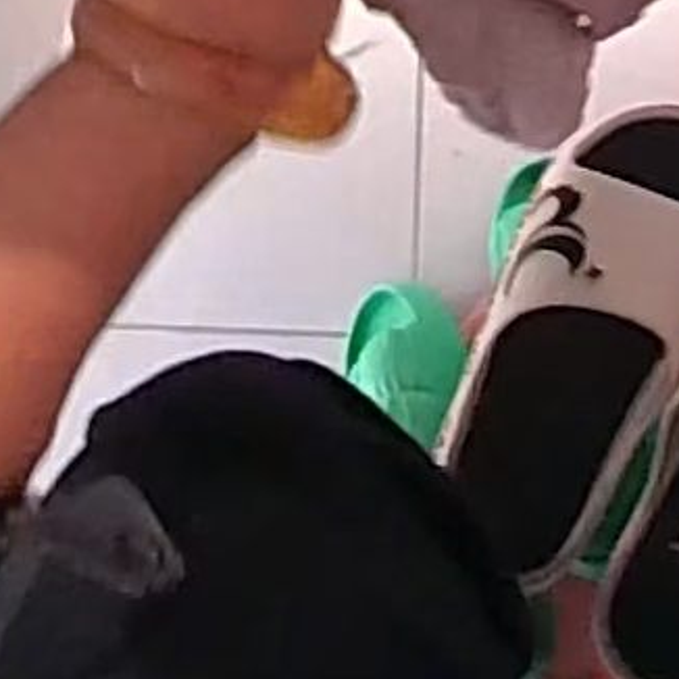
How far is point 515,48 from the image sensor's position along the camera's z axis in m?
0.334

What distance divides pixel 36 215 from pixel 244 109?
4.6cm

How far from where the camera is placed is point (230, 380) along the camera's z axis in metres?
0.427

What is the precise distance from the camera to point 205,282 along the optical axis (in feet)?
2.794

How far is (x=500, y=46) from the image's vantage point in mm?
328

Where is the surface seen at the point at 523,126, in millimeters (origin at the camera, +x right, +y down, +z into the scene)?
(52, -60, 385)

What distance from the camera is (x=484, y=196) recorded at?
0.816m

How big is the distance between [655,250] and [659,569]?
0.161 m

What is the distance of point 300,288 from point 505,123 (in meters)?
0.466

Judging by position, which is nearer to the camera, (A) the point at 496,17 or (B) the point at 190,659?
(A) the point at 496,17

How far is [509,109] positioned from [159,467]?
0.150m

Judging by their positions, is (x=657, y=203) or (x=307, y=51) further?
(x=657, y=203)

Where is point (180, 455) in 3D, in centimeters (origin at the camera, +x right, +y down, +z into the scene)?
(-4.7, 3.4, 42.1)

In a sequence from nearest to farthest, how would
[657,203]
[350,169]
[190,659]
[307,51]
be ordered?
[307,51]
[190,659]
[657,203]
[350,169]

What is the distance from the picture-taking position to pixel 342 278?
0.834 m

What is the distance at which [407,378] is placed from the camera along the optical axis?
0.738m

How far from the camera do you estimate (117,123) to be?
273 mm

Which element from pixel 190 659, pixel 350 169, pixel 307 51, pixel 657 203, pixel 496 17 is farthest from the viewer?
pixel 350 169

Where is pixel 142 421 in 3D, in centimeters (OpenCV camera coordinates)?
(-5.9, 2.4, 42.6)

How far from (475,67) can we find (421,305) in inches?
16.82

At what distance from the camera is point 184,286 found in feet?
2.799

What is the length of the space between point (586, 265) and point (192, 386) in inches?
10.21

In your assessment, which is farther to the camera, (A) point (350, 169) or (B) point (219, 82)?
(A) point (350, 169)
